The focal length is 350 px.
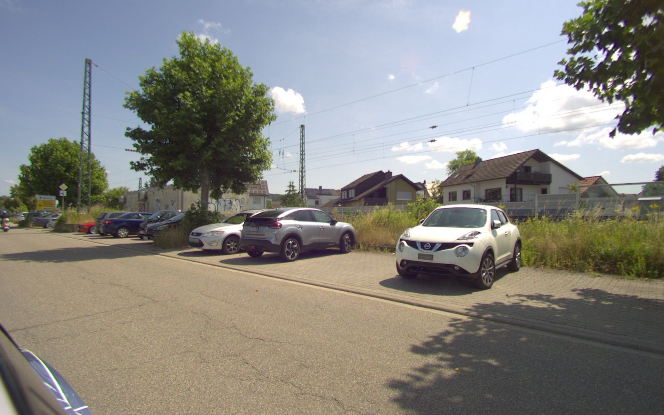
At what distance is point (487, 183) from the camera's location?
45860mm

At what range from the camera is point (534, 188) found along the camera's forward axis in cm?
4411

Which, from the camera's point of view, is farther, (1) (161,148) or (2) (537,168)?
(2) (537,168)

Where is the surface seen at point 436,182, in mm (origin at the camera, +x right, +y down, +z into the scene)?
(19018, -4465, 63472)

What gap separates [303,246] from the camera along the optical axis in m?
10.3

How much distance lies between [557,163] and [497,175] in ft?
23.6

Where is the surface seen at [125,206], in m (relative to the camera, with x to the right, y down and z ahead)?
(-21.88, -0.12, 36.56)

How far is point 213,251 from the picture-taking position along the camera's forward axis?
36.9 feet

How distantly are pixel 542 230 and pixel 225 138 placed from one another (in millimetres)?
11736

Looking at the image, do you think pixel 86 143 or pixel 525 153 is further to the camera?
pixel 525 153

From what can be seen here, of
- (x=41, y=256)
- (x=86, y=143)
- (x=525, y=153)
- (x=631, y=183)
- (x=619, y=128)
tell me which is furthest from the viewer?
(x=525, y=153)

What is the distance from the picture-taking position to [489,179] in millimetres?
43723

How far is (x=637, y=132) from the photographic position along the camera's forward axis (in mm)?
6421

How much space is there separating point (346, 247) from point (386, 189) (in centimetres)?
3751

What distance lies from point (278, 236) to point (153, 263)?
13.3 ft

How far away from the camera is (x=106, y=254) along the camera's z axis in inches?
502

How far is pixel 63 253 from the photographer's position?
43.6ft

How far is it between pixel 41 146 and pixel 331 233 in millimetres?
40033

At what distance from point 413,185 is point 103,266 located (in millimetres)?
44295

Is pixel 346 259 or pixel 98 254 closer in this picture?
pixel 346 259

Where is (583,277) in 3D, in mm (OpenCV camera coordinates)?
(5422, 1480, 7591)

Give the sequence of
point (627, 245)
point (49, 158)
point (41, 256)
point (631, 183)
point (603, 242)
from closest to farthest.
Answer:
point (627, 245), point (603, 242), point (41, 256), point (631, 183), point (49, 158)

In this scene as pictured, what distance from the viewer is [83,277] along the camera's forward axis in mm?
7960
